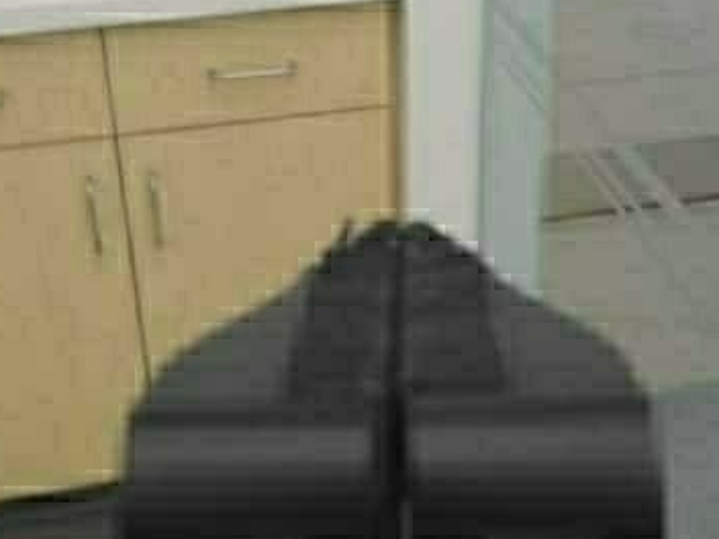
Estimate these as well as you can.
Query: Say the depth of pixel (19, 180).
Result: 153.6 cm
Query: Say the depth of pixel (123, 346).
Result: 168.1 cm
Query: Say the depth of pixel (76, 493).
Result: 183.0 cm
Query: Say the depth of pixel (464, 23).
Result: 148.2 cm
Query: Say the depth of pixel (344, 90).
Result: 154.8 cm
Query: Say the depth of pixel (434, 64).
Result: 150.4 cm
